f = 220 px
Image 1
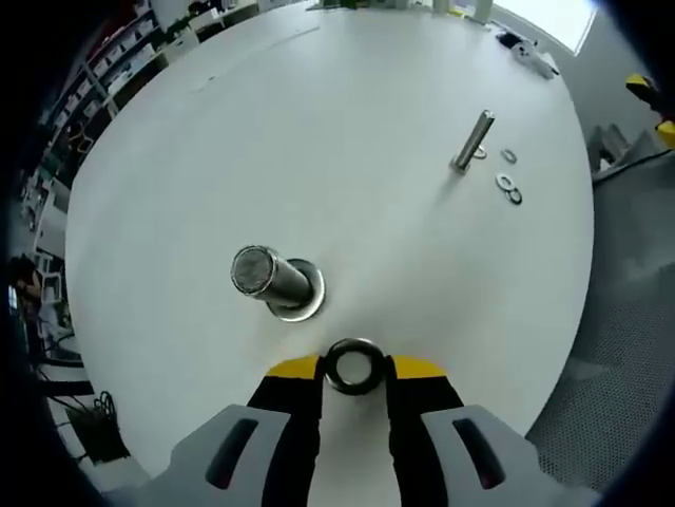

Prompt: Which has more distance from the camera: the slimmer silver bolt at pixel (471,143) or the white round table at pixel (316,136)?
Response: the white round table

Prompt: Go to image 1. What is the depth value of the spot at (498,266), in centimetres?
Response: 13.7 centimeters

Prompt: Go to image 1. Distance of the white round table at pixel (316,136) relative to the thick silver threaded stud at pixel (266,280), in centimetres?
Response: 14.8 centimeters

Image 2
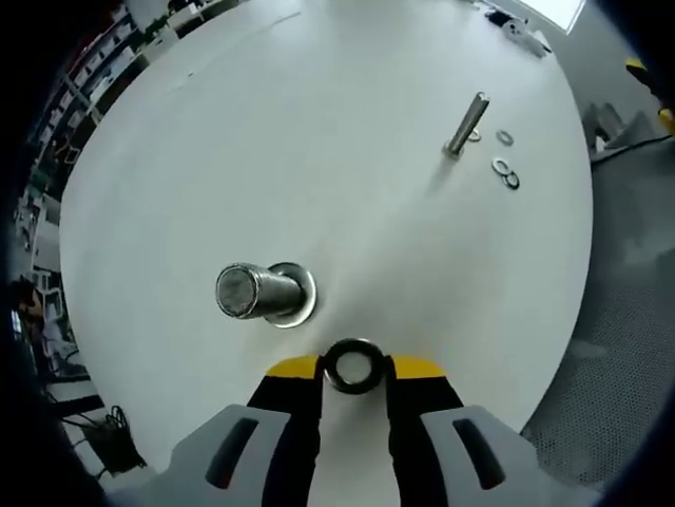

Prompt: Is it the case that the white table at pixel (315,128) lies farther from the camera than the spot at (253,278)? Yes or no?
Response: yes

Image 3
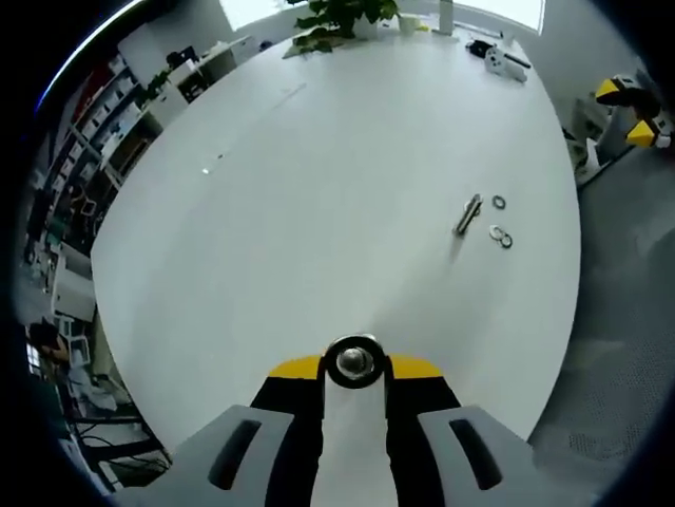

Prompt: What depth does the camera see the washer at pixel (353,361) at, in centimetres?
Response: 11.9 centimeters

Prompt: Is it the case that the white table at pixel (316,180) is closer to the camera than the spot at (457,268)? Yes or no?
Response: no

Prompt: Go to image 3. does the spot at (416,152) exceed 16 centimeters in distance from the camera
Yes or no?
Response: yes

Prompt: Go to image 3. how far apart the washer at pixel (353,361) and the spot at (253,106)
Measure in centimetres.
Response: 54.1 centimeters

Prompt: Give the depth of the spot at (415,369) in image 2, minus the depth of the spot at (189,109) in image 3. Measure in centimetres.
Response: -44.7 centimeters

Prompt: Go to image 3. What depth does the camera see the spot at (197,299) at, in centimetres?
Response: 23.4 centimeters

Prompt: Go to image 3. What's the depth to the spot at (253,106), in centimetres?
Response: 39.1 centimeters

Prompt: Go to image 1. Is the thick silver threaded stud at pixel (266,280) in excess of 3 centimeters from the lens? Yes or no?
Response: yes

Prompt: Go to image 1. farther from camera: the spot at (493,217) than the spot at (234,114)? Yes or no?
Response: no

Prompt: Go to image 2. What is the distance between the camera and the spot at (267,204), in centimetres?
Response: 14.2 centimeters

